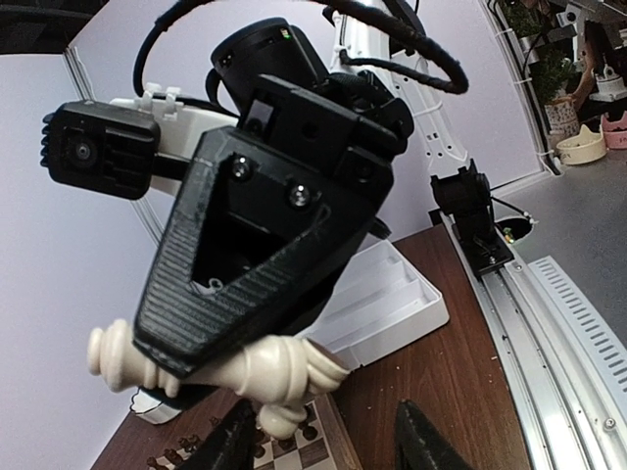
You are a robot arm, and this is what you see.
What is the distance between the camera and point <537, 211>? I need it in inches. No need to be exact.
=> Maybe 20 in.
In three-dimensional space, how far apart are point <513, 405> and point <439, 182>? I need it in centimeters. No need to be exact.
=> I'd say 33 cm.
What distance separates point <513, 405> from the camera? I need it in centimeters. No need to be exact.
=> 25 cm, roughly.
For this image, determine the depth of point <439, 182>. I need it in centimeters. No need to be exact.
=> About 47 cm from the camera.
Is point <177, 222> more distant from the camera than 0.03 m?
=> Yep
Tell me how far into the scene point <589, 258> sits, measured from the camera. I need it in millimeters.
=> About 348 mm from the camera.
